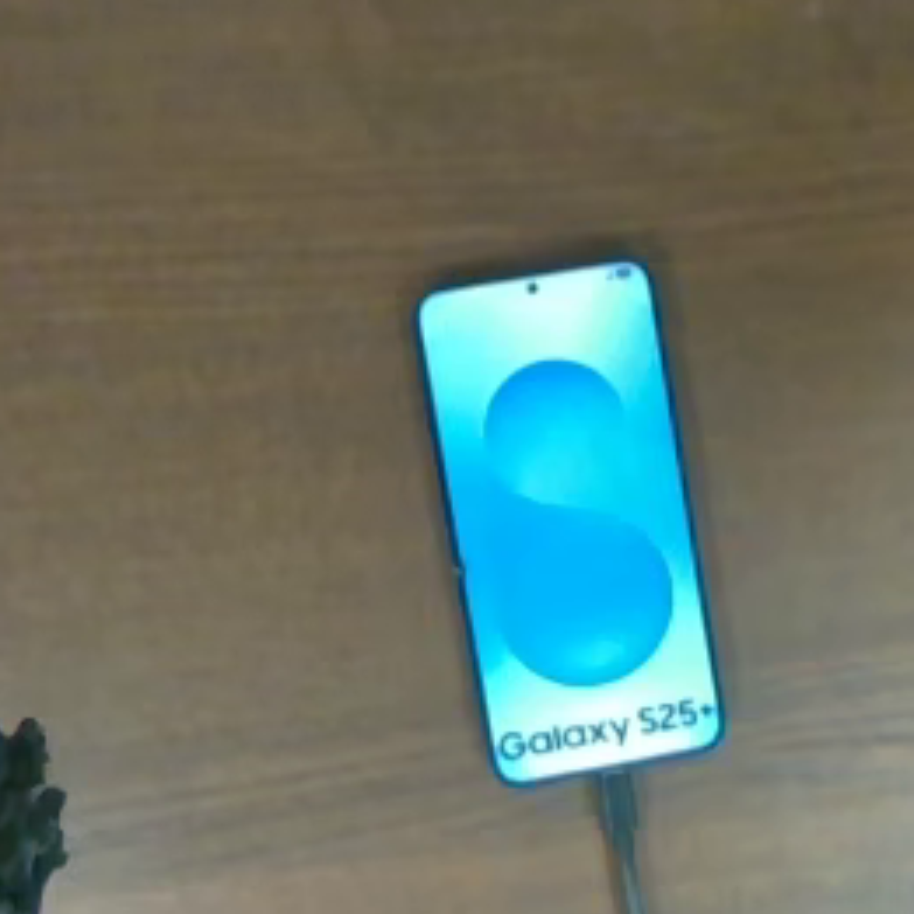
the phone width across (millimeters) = 74
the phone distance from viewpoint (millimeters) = 353
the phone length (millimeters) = 155
